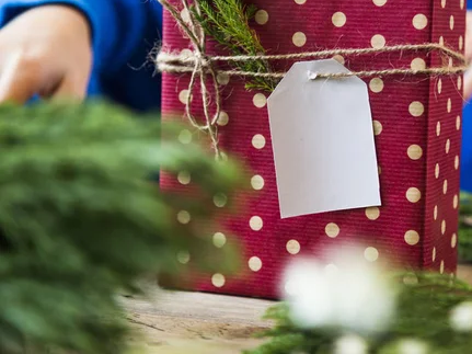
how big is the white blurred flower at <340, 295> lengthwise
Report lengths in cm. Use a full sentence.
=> The longest measurement of the white blurred flower at <340, 295> is around 5.2 cm.
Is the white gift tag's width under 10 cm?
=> Yes
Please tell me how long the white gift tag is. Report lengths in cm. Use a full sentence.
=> The longest visible dimension of the white gift tag is 8.6 cm.
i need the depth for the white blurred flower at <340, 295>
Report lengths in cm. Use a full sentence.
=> From where the picture was taken, the white blurred flower at <340, 295> is about 51.6 cm away.
